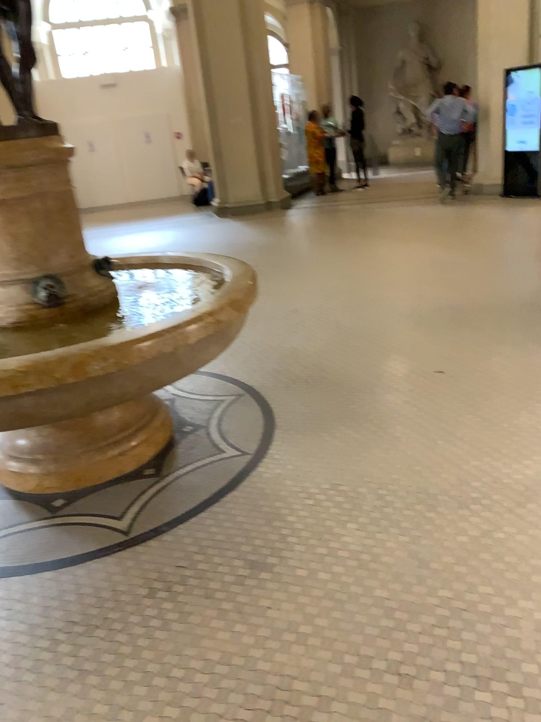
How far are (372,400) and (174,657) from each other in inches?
70.5

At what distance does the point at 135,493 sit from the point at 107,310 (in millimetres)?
829

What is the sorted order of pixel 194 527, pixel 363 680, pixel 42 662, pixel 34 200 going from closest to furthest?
pixel 363 680 → pixel 42 662 → pixel 194 527 → pixel 34 200

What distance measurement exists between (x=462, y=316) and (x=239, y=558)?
9.38 feet

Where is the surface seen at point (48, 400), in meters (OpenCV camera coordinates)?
(-0.78, 0.14, 2.09)

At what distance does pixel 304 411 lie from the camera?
3.19 meters

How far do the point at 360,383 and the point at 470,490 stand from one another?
1.16 meters

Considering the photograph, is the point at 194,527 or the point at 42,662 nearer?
the point at 42,662

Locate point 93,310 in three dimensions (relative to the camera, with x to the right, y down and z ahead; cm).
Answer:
(-81, -22, 271)

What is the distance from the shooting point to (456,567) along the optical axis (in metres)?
2.01

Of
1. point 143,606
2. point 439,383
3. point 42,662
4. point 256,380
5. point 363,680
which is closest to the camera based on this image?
point 363,680

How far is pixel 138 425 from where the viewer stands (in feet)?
9.62

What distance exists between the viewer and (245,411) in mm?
3273

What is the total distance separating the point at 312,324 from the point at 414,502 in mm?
2317

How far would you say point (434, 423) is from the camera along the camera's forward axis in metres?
2.92

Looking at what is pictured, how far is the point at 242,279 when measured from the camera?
9.06ft

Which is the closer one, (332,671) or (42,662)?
(332,671)

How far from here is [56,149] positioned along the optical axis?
253cm

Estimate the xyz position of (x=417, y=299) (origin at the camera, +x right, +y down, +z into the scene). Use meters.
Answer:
(1.17, -0.48, 4.84)

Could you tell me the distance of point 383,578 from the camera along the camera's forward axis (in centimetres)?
200

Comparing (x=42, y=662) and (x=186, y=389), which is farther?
(x=186, y=389)

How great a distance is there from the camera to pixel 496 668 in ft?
5.37

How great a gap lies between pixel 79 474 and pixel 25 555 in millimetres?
470
